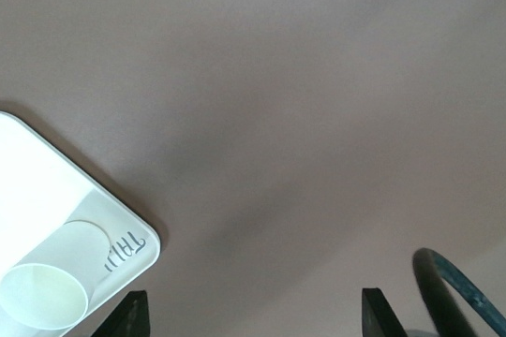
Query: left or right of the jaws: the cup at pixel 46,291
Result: left
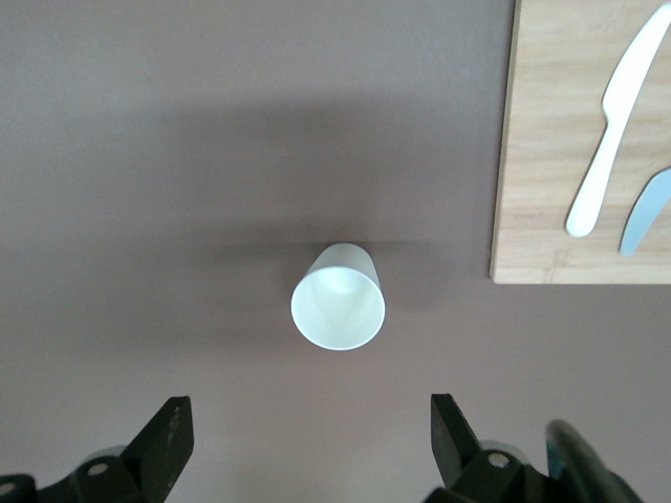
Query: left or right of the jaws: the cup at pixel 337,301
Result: right
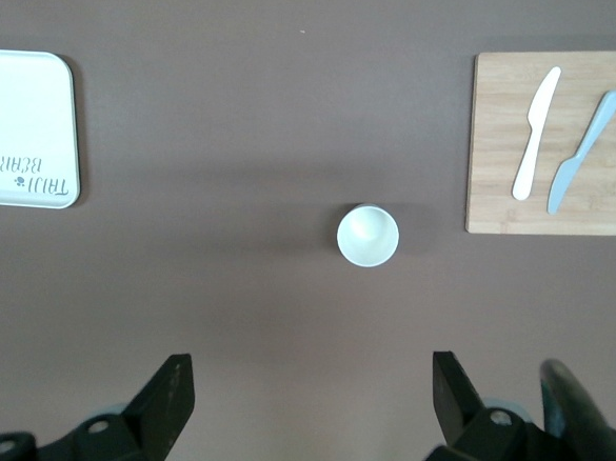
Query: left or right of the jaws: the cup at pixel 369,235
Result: right
